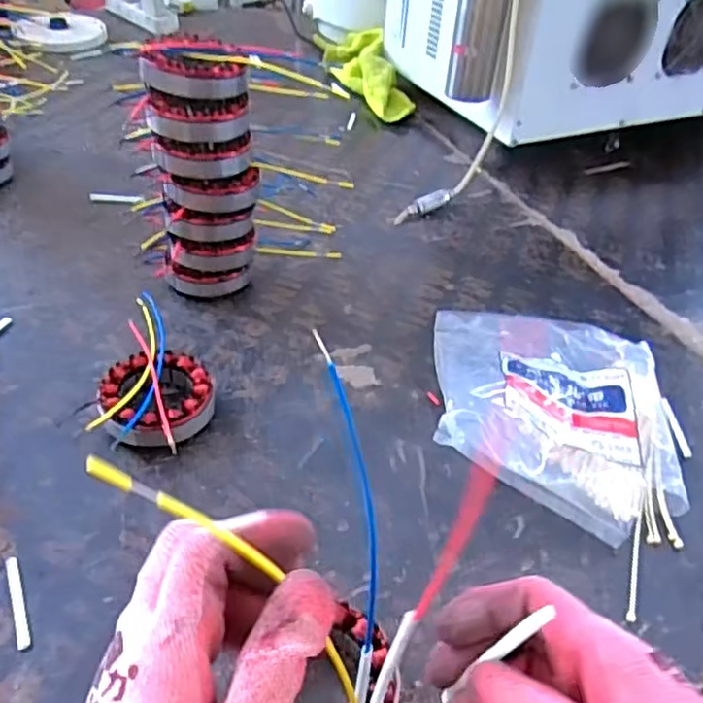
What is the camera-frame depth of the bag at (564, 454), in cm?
53.4
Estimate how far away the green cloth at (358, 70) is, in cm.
113.3
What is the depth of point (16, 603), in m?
0.40
